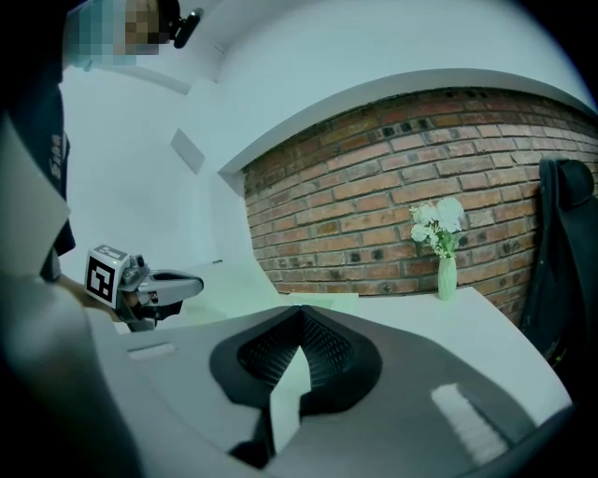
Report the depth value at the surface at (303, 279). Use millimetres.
581 millimetres
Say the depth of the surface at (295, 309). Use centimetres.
10.0 centimetres
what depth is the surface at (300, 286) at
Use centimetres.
59.2 centimetres
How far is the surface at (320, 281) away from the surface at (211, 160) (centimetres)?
76.8 centimetres
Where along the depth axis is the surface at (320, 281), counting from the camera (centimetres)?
54.1 centimetres
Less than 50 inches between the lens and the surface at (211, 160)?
yes
